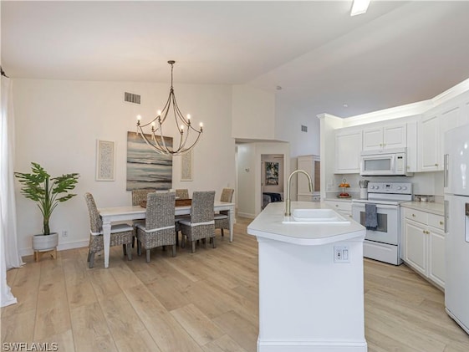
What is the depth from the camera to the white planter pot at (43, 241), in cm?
349.5
